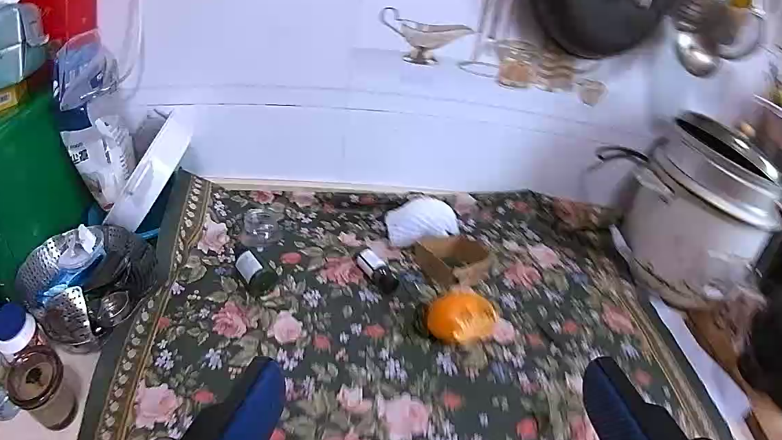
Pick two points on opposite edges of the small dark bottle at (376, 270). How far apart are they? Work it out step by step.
Actual size ≈ 7.0 cm
Edges: (361, 251), (394, 291)
Size in pixels = √((394 - 361)² + (291 - 251)²) = 52 px
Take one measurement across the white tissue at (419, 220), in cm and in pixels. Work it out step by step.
Actual size ≈ 10.1 cm
Edges: (387, 228), (454, 212)
Size in pixels = √((454 - 387)² + (228 - 212)²) = 69 px
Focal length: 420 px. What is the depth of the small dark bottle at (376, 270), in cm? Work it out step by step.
Depth = focal length × actual size / size in pixels = 420 × 7.0 / 52 = 56.5 cm
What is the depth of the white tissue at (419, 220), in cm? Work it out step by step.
Depth = focal length × actual size / size in pixels = 420 × 10.1 / 69 = 61.5 cm
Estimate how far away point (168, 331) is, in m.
0.42
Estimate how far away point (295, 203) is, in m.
0.65
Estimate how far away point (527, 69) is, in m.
0.59
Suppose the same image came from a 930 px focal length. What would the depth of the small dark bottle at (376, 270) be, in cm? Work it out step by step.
Depth = focal length × actual size / size in pixels = 930 × 7.0 / 52 = 125.2 cm
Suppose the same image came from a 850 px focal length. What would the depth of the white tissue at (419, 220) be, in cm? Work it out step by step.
Depth = focal length × actual size / size in pixels = 850 × 10.1 / 69 = 124.4 cm
